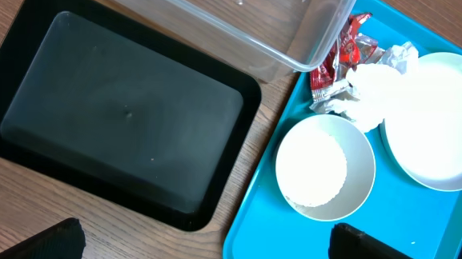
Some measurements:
<question>How far is the white plate at column 423, row 128 in front of your fingers, counting only the gripper's forward direction? Round it. Use a full sentence.</question>
<answer>Along the gripper's pointing direction, the white plate at column 423, row 128 lies ahead of the fingertips by 26 centimeters.</answer>
<question>Along the approach direction, how far must the gripper still advance to reach the teal tray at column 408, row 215? Round it. Use a full sentence.</question>
<answer>Counting only the direction the gripper points, the teal tray is ahead of the jaw tips by 20 centimeters.</answer>
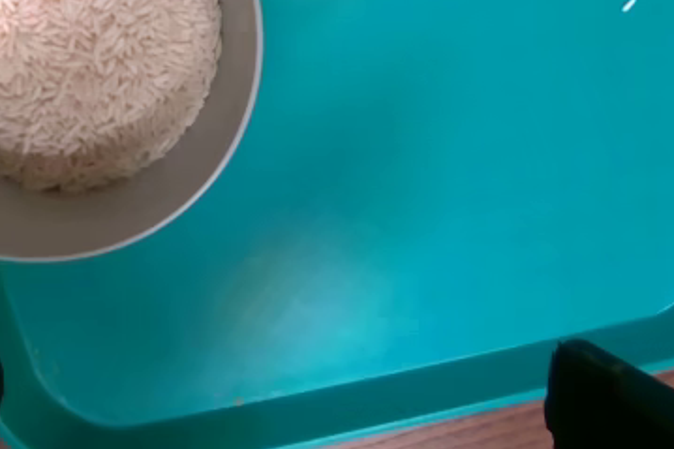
<question>How far is the teal tray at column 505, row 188 in front of your fingers, counting only the gripper's forward direction? Round it. Use a full sentence.</question>
<answer>Along the gripper's pointing direction, the teal tray lies ahead of the fingertips by 12 centimeters.</answer>
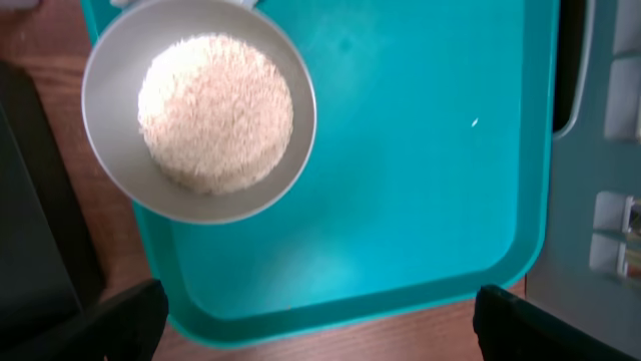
<question>How far is the teal tray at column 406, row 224 in front of your fingers, counting only the gripper's forward direction? Round it. Use a full sentence.</question>
<answer>Along the gripper's pointing direction, the teal tray lies ahead of the fingertips by 15 centimeters.</answer>
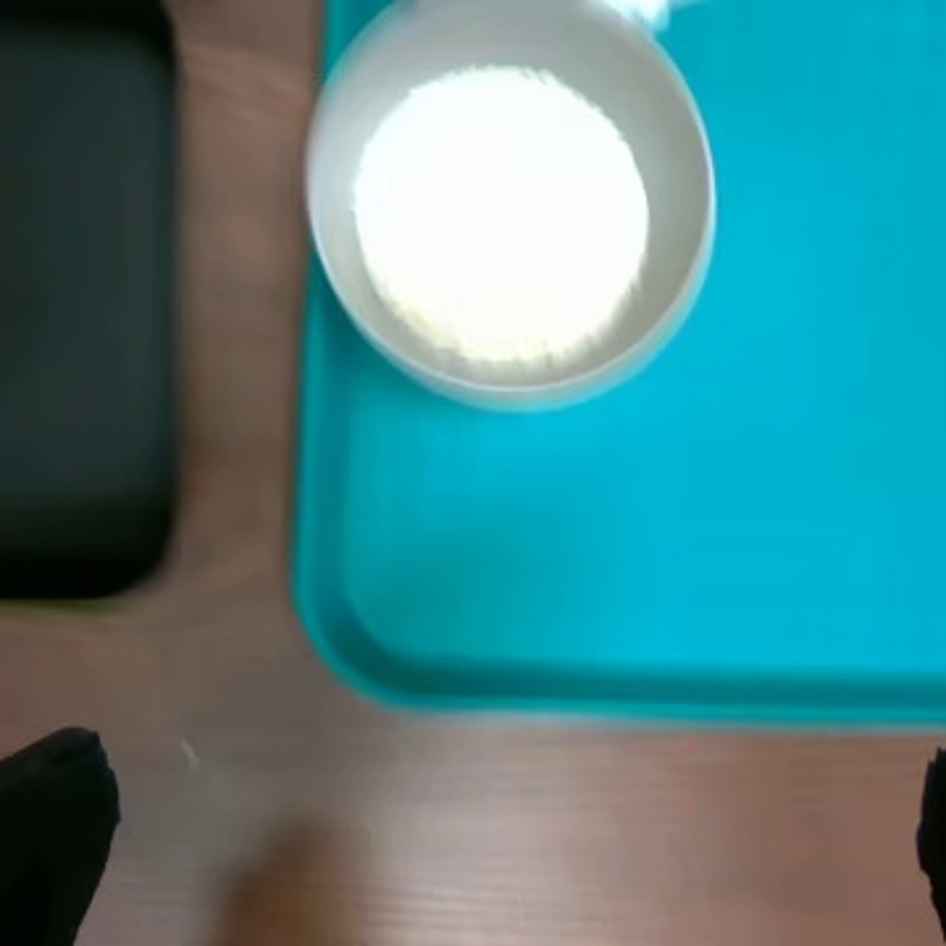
<question>How far is the teal tray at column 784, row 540 in front of your fingers, counting only the gripper's forward direction? Round it. Use a full sentence.</question>
<answer>Along the gripper's pointing direction, the teal tray lies ahead of the fingertips by 21 centimeters.</answer>
